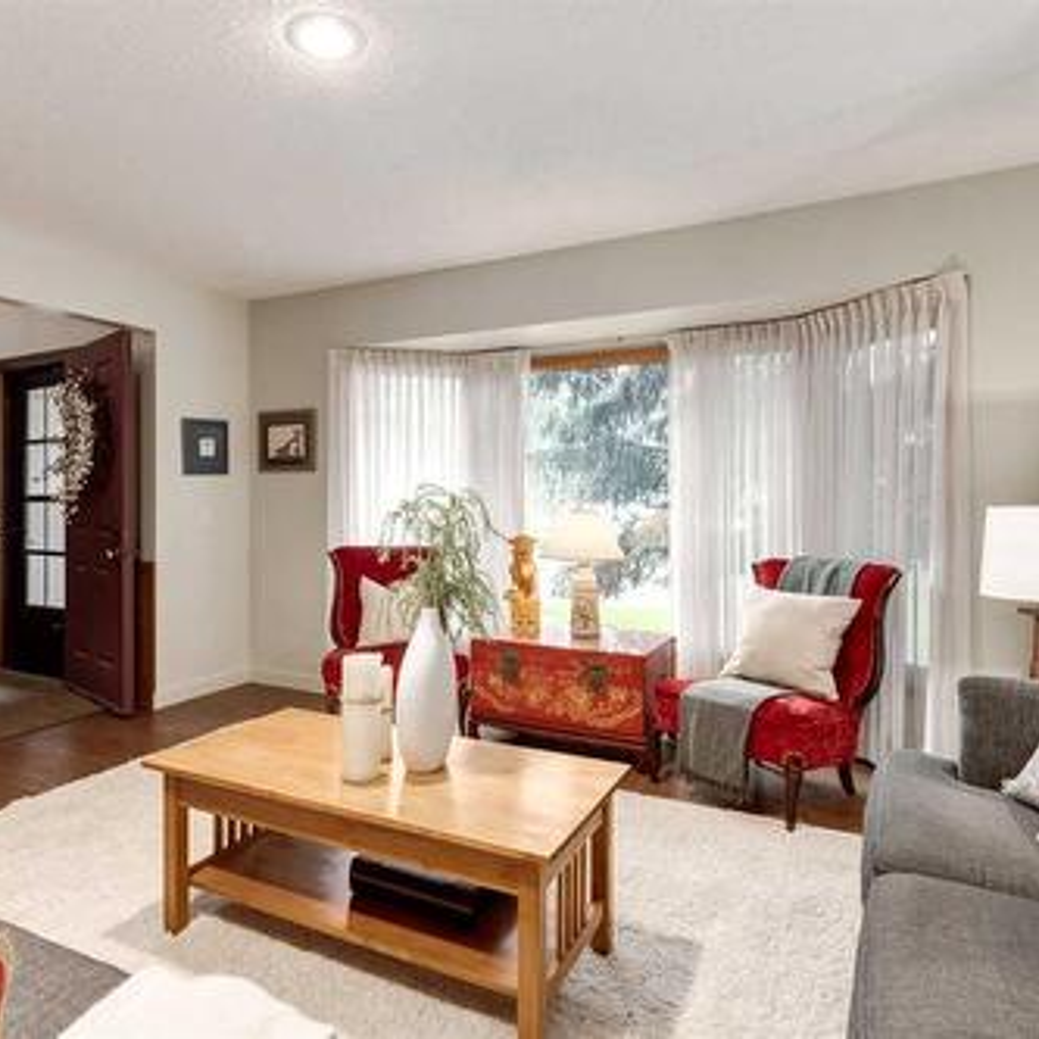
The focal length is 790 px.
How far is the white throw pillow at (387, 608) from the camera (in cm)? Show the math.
Endpoints: (368, 577), (368, 647)
Real size: about 36.4 cm
Size in the image = 647 - 577 = 70 px
Depth = focal length * real size / size in the image = 790 * 36.4 / 70 = 410.8 cm
